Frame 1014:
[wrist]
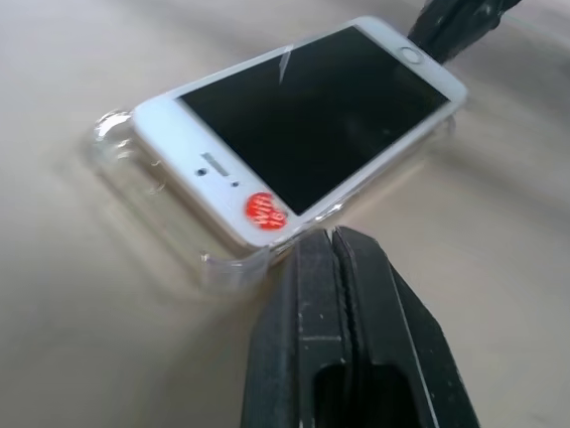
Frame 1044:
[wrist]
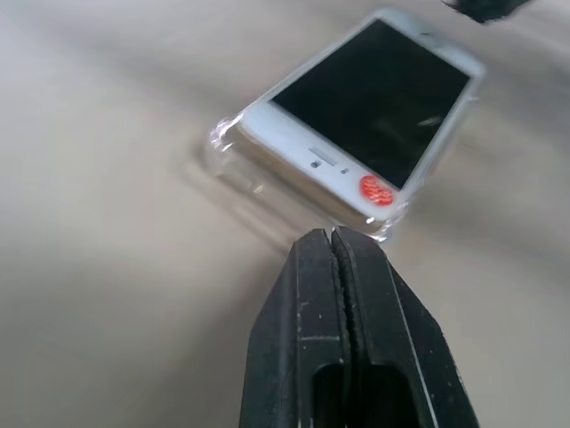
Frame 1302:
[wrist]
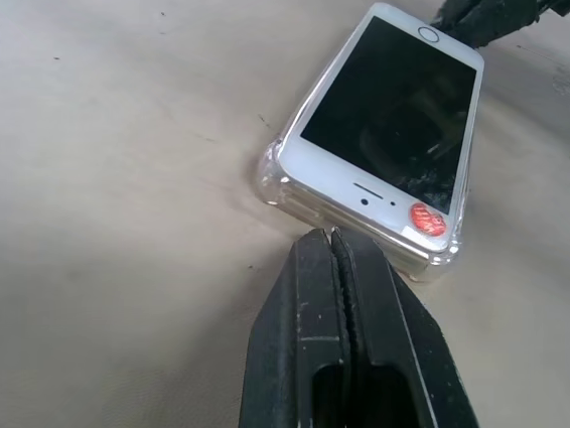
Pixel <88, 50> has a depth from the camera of 12.2 centimeters.
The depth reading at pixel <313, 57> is 15.6 centimeters.
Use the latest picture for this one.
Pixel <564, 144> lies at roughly 18.3 centimeters from the camera.
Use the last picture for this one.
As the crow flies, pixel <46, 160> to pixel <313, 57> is 10.3 centimeters.
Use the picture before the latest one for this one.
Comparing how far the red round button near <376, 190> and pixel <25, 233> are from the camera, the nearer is pixel <25, 233>.
